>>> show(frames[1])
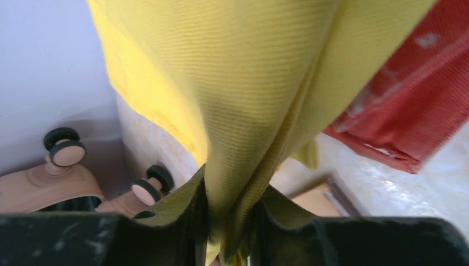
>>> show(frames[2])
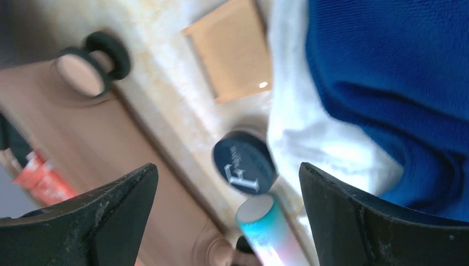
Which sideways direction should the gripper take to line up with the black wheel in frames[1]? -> left
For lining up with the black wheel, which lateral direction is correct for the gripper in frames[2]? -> left
